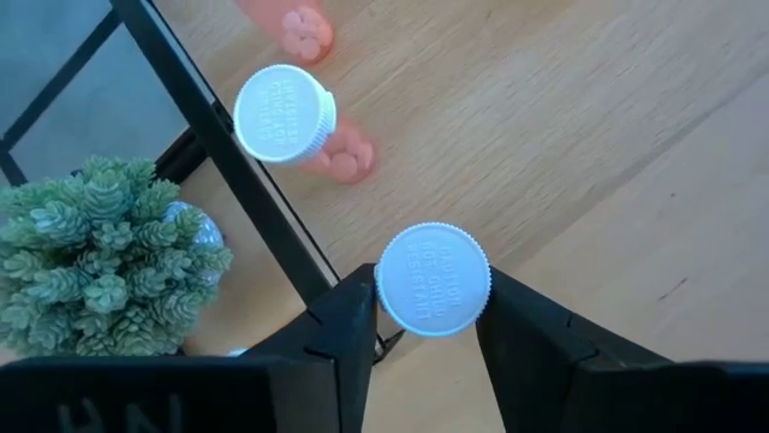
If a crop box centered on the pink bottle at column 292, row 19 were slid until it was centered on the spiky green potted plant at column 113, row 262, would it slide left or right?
Left.
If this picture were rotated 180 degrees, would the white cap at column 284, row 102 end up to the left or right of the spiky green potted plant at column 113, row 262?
Left.
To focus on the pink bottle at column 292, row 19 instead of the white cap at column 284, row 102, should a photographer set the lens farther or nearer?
Farther.
